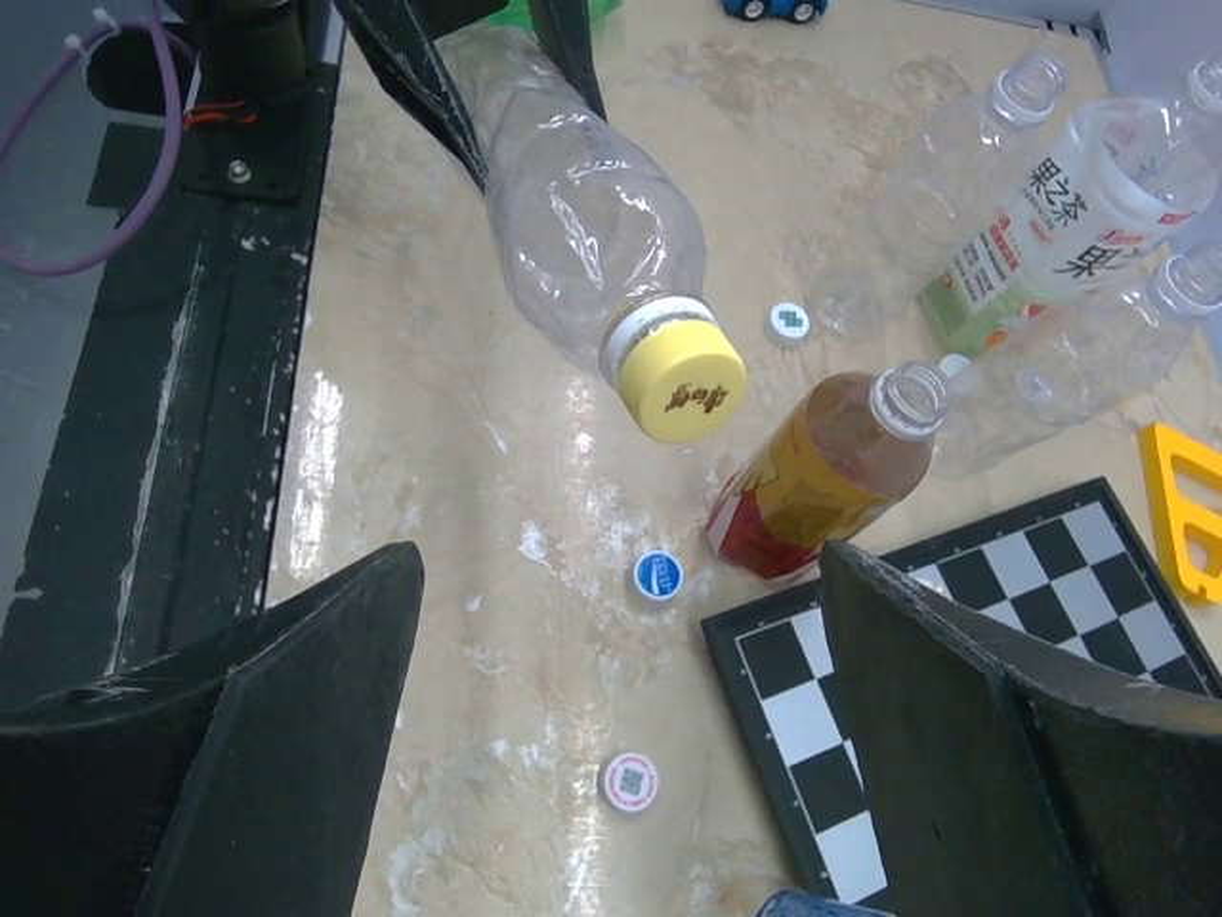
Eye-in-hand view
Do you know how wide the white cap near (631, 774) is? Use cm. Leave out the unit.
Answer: 3.0
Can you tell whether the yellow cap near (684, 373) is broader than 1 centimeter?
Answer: Yep
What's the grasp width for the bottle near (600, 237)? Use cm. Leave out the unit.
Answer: 5.4
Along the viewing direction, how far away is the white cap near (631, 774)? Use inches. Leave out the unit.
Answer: 15.2
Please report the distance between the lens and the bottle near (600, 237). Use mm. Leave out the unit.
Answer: 195
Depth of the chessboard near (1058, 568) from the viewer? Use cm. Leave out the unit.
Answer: 47.7
